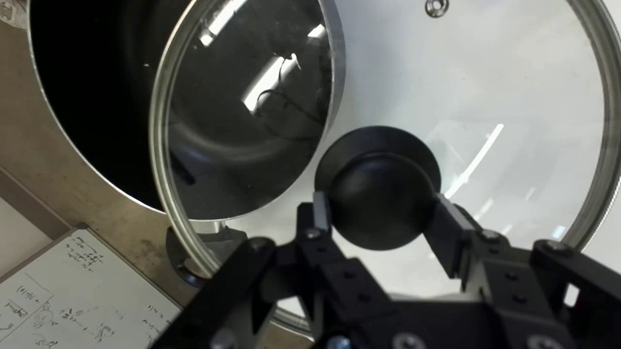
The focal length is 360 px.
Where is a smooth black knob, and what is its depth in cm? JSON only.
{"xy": [378, 170], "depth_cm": 15.6}
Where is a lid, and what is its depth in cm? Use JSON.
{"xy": [483, 74], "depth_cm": 31.4}
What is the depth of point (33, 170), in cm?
149.1
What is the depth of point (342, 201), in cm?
16.1
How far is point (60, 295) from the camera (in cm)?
131.0
